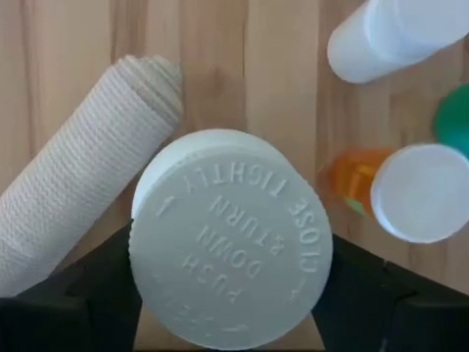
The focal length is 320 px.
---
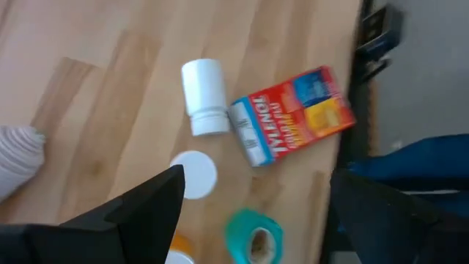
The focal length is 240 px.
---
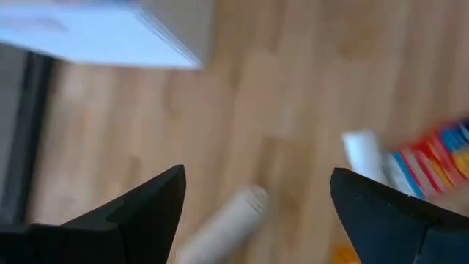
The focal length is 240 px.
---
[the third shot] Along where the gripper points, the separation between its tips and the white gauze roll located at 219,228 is 18.0 centimetres.
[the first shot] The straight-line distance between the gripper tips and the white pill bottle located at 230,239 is 3.4 centimetres.
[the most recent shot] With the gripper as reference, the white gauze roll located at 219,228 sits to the left.
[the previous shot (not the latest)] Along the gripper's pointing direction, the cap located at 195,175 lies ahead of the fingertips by 5.5 centimetres.
